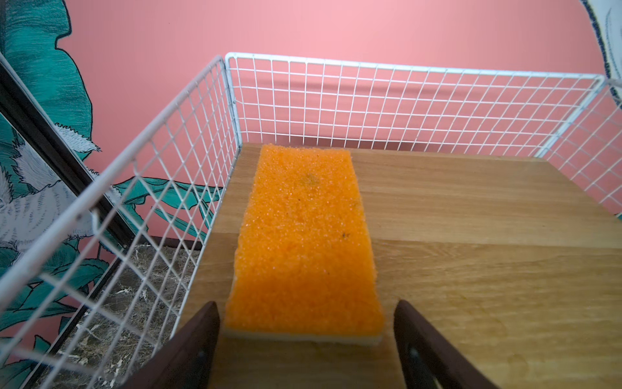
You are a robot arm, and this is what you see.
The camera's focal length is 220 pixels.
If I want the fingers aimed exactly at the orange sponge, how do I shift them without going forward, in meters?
Right 0.000m, then up 0.018m
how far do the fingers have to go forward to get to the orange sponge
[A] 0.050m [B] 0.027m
[B] 0.027m
